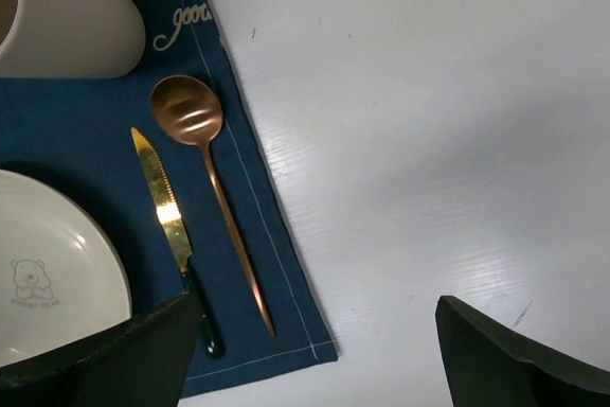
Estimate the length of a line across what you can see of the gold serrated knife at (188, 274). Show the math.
True span ~ 19.0 cm
Opposite edges: (141, 133), (216, 357)
Span in the image = sqrt((216 - 141)**2 + (357 - 133)**2) = 236 px
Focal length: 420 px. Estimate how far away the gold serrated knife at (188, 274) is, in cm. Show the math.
Distance from the camera = focal length * true span / span in the image = 420 * 19.0 / 236 = 33.8 cm
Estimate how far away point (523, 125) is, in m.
0.29
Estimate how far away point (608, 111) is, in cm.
28.7
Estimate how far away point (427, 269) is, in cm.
32.8
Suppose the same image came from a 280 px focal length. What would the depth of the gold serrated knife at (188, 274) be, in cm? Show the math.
Distance from the camera = focal length * true span / span in the image = 280 * 19.0 / 236 = 22.5 cm
